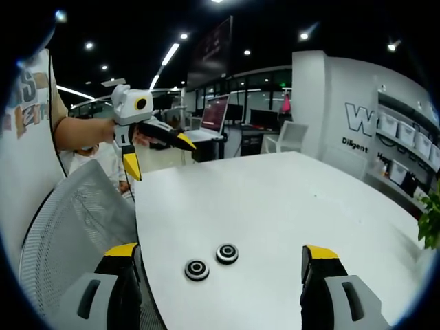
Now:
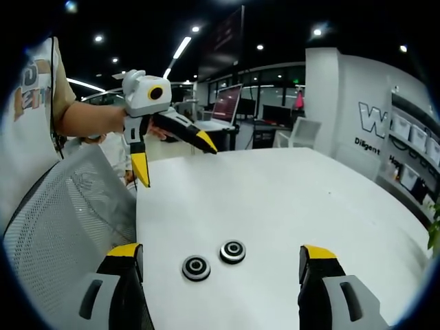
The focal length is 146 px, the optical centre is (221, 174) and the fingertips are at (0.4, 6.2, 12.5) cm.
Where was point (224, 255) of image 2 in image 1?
[220, 257]
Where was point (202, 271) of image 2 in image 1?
[202, 272]
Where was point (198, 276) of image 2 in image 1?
[199, 276]
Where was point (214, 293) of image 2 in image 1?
[213, 293]
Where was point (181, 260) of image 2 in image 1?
[183, 263]
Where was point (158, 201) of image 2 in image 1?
[154, 211]
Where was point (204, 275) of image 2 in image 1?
[204, 275]
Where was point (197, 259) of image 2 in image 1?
[197, 262]
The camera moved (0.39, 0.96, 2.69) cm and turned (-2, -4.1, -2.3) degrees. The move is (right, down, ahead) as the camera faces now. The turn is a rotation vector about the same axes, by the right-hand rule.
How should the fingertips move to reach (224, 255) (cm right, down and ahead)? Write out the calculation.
Same point in image 1: (220, 257)
Lens distortion: too large to triangulate
Depth ≈ 20.5 cm
Right of the camera ≈ 0.4 cm
Down from the camera ≈ 12.8 cm
From the fingertips = (right, down, depth) - fingertips = (0.4, 12.8, 20.5) - (0.4, 6.2, 12.5) = (0.0, 6.6, 8.0) cm
Would the fingertips close on that exact spot? no
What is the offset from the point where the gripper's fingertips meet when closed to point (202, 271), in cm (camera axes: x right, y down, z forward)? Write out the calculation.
Same point in image 1: (202, 272)
Lens distortion: too large to triangulate
Depth ≈ 17.5 cm
Right of the camera ≈ -2.8 cm
Down from the camera ≈ 14.1 cm
From the fingertips = (right, down, depth) - fingertips = (-2.8, 14.1, 17.5) - (0.4, 6.2, 12.5) = (-3.2, 7.9, 5.0) cm
Would the fingertips close on that exact spot? no
